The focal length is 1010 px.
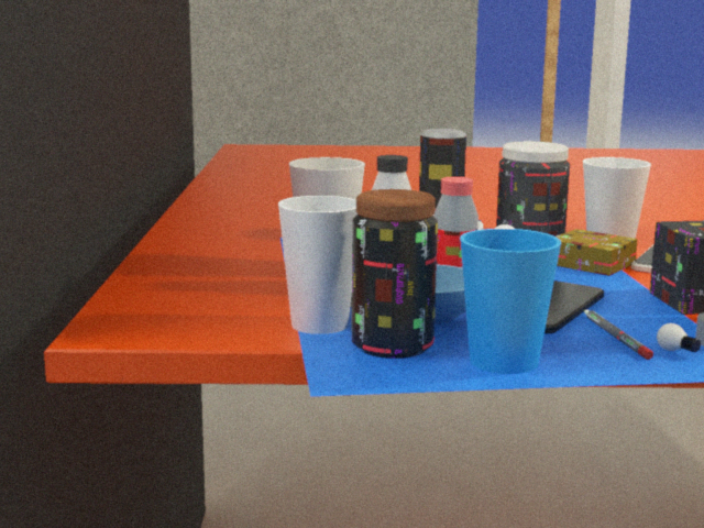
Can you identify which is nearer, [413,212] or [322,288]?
[413,212]

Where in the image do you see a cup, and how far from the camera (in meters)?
(318,261), 0.850 meters

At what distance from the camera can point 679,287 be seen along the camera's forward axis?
939 mm

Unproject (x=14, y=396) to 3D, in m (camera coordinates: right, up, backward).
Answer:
(-0.313, -0.123, -0.938)

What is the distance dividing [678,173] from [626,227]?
58.2cm

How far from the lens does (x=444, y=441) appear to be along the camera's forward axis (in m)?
2.519

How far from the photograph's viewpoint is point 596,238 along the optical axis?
3.625 feet

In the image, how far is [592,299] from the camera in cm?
95.5

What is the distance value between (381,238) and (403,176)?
7.66 inches

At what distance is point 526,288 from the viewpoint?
29.91 inches

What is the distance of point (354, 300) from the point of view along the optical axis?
2.692 feet

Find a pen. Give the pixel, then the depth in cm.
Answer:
(619,334), 85.8 cm

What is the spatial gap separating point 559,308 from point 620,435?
1.759 m

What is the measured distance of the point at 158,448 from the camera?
5.379 feet

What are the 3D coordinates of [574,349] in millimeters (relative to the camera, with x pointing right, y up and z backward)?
(187, -71, -842)

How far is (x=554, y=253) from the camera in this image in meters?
0.765

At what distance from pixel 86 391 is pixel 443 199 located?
0.505m
